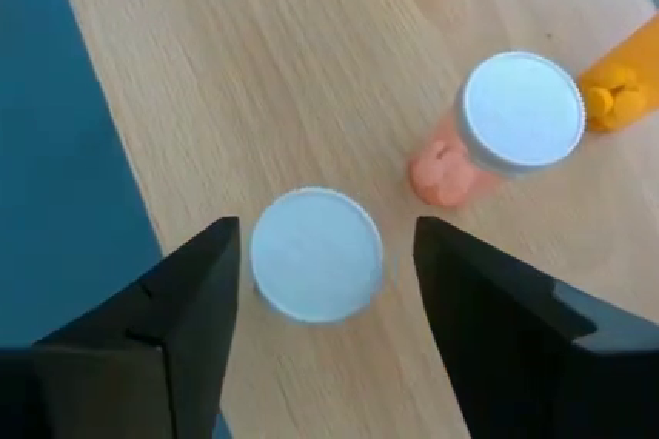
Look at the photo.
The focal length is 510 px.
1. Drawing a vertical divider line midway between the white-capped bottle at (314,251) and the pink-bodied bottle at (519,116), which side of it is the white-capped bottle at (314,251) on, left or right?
left
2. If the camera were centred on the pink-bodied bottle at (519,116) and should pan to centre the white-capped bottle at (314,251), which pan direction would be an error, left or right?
right
